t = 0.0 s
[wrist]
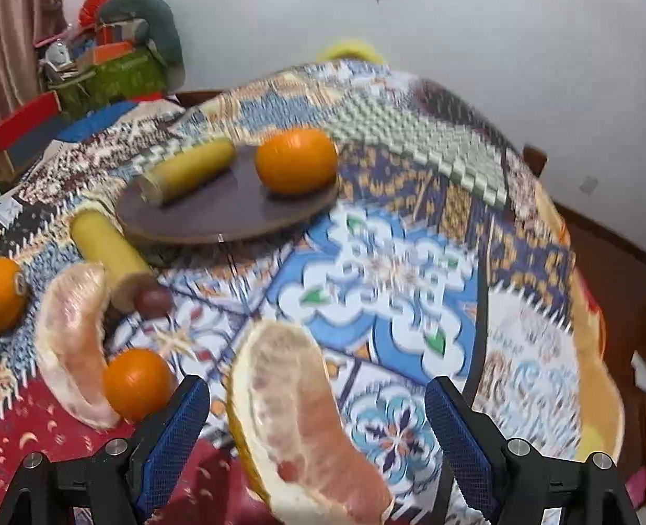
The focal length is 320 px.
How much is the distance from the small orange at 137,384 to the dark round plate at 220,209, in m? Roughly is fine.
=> 0.16
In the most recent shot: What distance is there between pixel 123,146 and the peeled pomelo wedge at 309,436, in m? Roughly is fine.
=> 0.39
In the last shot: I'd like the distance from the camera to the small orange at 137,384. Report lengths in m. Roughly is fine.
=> 0.12
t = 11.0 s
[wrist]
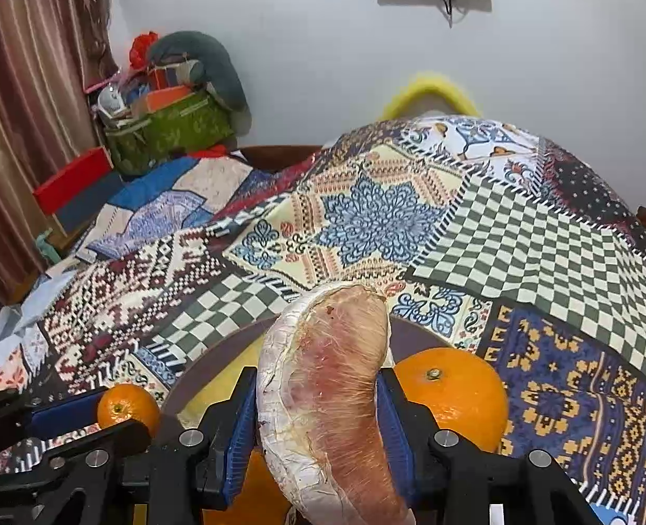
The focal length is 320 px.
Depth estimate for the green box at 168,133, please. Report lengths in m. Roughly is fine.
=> 1.23
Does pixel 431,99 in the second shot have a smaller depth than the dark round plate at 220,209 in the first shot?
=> No.
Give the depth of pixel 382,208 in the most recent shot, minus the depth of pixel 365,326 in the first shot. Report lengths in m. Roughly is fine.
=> 0.17
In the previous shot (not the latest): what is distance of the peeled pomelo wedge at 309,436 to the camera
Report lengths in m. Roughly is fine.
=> 0.12
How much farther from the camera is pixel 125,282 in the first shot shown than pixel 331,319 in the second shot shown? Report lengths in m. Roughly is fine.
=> 0.06
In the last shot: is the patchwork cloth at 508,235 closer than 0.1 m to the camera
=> No.
